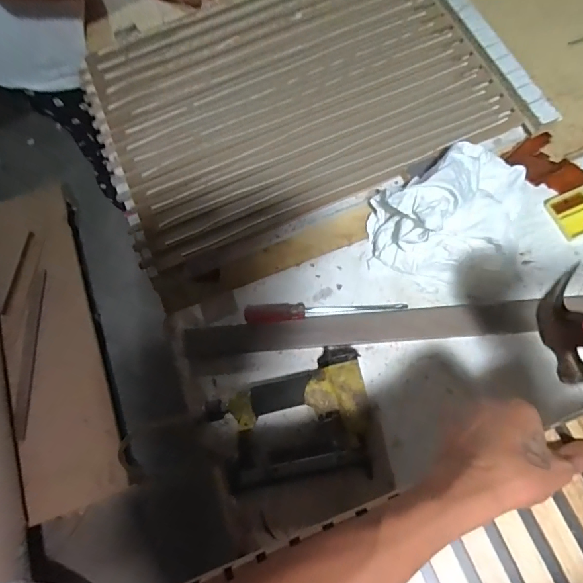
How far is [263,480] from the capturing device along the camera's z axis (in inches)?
19.28

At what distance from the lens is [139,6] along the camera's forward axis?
30.50 inches

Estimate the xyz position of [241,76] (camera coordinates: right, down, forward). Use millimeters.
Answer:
(-81, -348, 666)

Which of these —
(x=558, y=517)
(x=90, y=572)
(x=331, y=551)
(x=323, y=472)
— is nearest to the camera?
(x=331, y=551)

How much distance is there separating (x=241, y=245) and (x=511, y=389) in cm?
40.8

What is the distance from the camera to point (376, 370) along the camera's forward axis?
532 mm

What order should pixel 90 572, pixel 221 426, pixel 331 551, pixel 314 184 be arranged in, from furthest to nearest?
pixel 90 572 → pixel 314 184 → pixel 221 426 → pixel 331 551

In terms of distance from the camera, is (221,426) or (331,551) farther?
(221,426)

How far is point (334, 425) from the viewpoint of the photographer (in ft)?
1.596

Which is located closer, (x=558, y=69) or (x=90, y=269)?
(x=558, y=69)

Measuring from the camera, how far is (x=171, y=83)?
0.667 m

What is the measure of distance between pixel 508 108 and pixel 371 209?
267 millimetres

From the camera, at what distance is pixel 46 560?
3.643ft

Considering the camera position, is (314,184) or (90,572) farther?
(90,572)

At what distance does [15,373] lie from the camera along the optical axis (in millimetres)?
1227

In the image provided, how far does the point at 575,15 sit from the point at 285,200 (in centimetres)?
60.6

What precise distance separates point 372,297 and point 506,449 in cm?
30.6

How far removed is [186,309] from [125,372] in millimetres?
1031

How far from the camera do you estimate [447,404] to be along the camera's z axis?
1.670 feet

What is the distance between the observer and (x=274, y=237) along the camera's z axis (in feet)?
1.947

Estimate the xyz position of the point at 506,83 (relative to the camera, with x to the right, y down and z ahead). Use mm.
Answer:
(327, -316, 624)

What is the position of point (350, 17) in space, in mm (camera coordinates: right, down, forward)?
(99, -458, 693)

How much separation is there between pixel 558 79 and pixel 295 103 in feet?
1.373
